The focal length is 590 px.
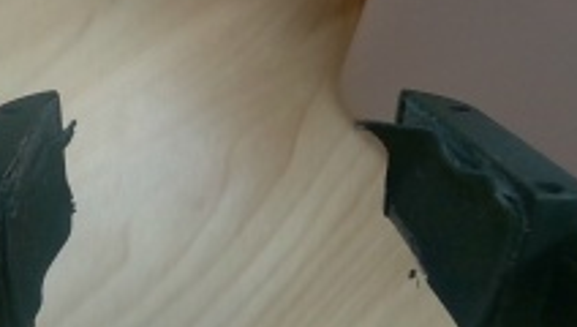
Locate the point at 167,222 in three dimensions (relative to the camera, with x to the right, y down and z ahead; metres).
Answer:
(-0.048, 0.023, 0.228)

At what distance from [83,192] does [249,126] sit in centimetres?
7.5

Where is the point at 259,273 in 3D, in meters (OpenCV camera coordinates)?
(-0.012, 0.042, 0.225)

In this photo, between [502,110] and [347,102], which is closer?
[502,110]

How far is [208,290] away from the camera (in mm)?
219

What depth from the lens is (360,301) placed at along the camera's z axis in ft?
0.747

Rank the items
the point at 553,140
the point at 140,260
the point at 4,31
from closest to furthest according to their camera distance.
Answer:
the point at 553,140 < the point at 140,260 < the point at 4,31

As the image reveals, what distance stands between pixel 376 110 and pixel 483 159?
0.155 metres

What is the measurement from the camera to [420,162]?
105 millimetres

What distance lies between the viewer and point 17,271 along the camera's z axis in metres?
0.076

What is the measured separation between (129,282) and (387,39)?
12.8cm

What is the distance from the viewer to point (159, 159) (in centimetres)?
23.9

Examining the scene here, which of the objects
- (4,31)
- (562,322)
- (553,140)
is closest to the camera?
(562,322)

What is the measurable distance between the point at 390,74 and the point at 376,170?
0.152 ft

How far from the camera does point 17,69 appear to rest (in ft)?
0.814

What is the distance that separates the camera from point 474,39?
7.30 inches

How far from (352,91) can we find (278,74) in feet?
0.122

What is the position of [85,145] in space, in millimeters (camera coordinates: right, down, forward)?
(-85, -7, 237)

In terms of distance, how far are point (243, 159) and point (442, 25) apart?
9.5cm

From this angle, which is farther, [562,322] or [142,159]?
[142,159]

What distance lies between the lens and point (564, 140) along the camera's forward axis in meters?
0.187

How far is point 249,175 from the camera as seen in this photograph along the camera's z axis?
0.799 ft

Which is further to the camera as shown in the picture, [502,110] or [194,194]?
[194,194]
